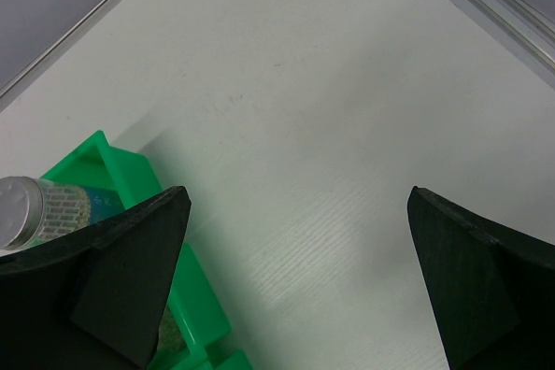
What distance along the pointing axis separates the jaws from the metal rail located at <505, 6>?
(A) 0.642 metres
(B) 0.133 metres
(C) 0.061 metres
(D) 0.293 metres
D

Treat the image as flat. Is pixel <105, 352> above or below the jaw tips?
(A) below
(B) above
A

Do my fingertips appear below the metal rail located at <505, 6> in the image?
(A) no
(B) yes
B

